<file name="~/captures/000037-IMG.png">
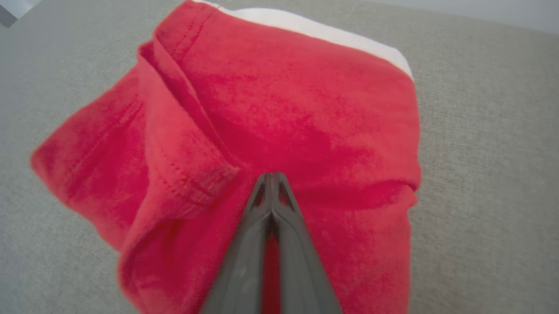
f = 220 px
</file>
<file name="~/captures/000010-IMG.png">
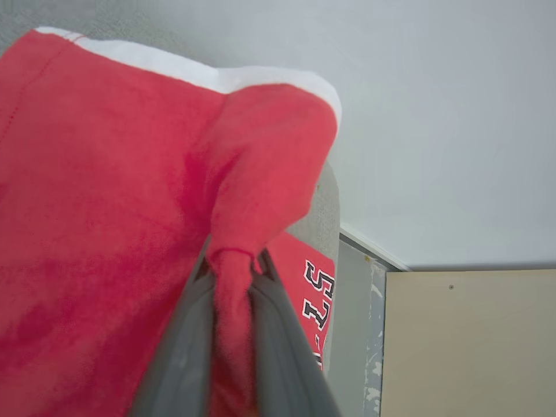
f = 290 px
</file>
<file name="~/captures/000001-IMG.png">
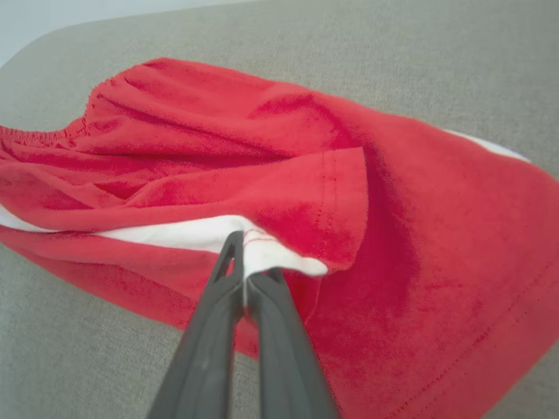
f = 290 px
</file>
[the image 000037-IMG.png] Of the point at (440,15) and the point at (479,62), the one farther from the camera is the point at (440,15).
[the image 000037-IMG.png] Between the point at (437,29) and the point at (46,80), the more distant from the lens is the point at (46,80).
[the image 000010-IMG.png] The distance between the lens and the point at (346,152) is 54.7 centimetres.
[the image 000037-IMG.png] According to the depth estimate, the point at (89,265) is 12.7 centimetres from the camera.
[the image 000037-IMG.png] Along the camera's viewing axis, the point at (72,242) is 13.4 centimetres out.
